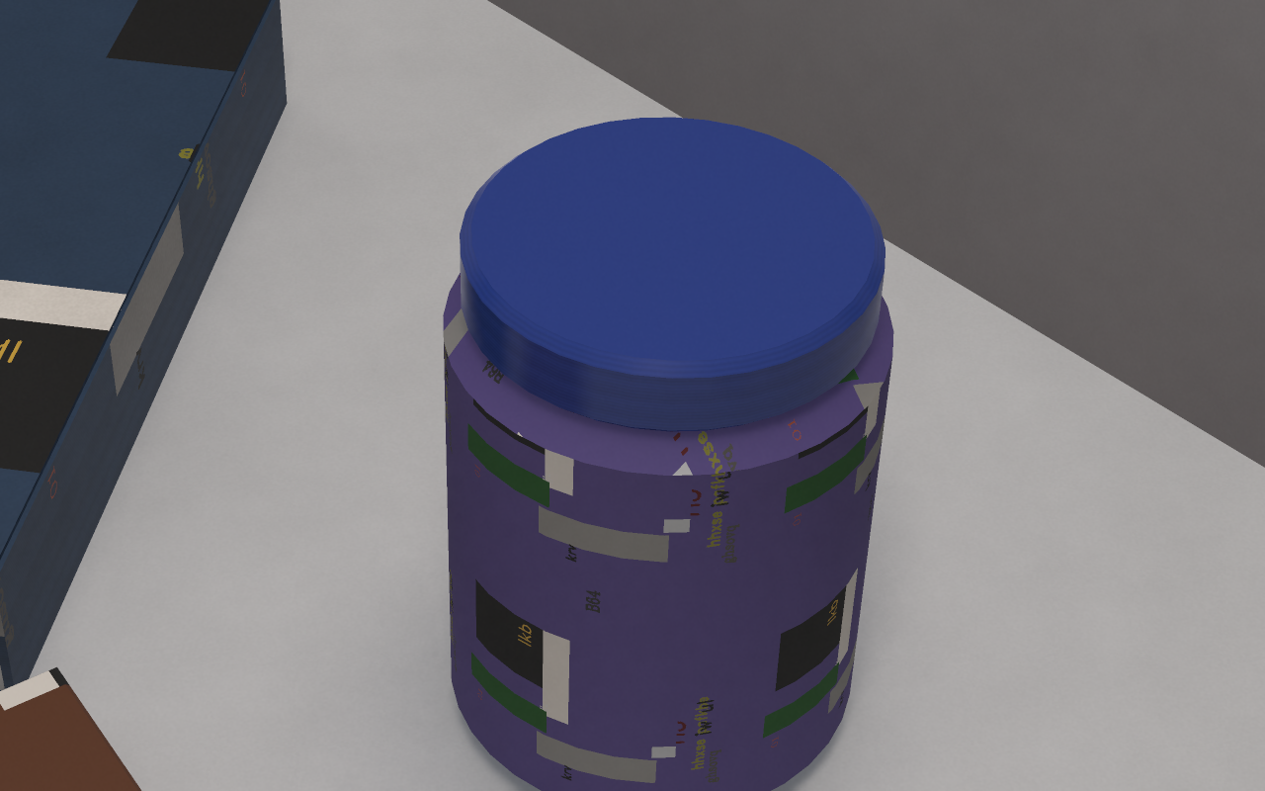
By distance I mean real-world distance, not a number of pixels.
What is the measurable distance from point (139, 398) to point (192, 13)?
117mm

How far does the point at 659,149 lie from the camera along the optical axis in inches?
17.47

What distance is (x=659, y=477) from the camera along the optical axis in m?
0.409

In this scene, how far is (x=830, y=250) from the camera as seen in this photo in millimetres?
423

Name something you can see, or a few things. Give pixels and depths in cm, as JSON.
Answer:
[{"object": "jar", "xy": [661, 456], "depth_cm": 40.9}]

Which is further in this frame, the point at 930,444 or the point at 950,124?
the point at 950,124

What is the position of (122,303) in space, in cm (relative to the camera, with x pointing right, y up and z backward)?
(-10.7, 1.9, -53.0)

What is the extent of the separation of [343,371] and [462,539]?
0.126 m

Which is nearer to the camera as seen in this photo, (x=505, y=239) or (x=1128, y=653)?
(x=505, y=239)

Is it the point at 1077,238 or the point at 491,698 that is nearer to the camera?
the point at 491,698

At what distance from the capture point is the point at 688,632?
17.05 inches

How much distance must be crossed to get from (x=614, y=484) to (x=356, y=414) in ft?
0.512

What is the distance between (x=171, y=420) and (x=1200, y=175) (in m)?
0.349

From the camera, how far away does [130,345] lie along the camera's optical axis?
21.10 inches

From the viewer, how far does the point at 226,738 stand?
1.587 feet

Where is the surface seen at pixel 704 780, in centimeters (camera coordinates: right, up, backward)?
(1.3, -7.0, -45.9)

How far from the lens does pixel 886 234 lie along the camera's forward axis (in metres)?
0.876

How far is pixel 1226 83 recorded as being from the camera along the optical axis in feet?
2.413
